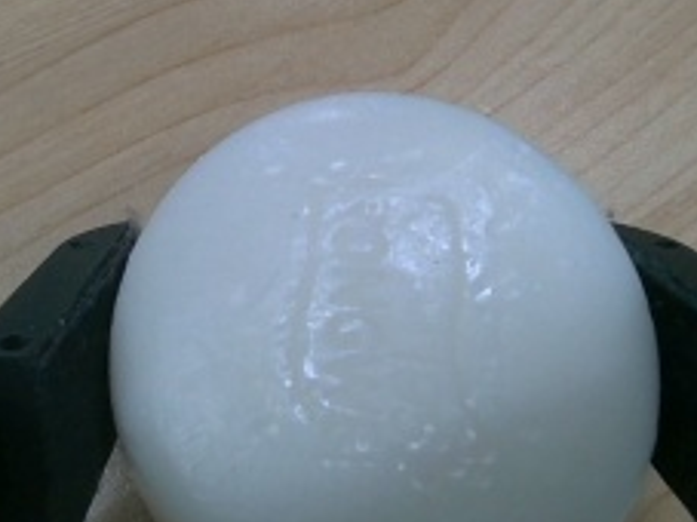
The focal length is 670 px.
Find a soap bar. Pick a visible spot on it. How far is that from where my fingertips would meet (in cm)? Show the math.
Where the fingertips would meet: pixel (348, 271), depth: about 11.4 cm
Soap bar: pixel (385, 354), depth: about 6.5 cm
Forward = object depth - fingertip depth = 6.5 - 11.4 = -4.9 cm
Right of the fingertips: about 0.0 cm
Down from the fingertips: about 0.5 cm
Distance = sqrt(forward^2 + right^2 + down^2) = sqrt((-4.9)^2 + 0.0^2 + 0.5^2) = 4.9 cm
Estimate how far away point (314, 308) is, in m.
0.068
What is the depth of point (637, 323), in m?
0.072
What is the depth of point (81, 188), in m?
0.119
